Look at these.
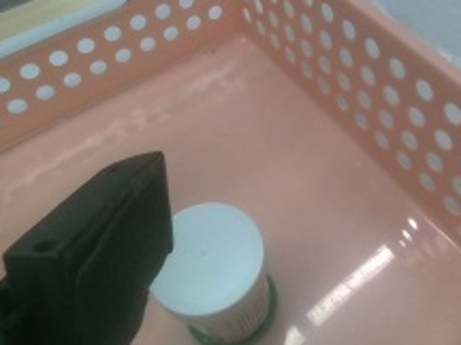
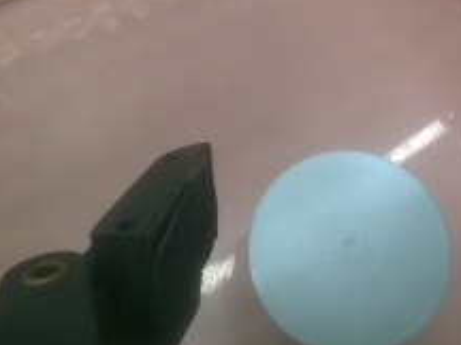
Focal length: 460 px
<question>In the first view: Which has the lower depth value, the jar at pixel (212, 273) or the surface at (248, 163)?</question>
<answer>jar at pixel (212, 273)</answer>
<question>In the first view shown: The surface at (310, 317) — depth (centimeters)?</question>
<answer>20.1</answer>
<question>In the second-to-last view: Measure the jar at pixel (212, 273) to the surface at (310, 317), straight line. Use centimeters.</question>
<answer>6.6</answer>
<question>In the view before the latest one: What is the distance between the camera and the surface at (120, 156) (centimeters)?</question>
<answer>26.1</answer>
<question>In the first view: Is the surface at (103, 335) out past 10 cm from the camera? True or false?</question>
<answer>false</answer>
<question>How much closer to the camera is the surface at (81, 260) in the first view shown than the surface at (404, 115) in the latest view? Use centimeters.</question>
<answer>8.4</answer>
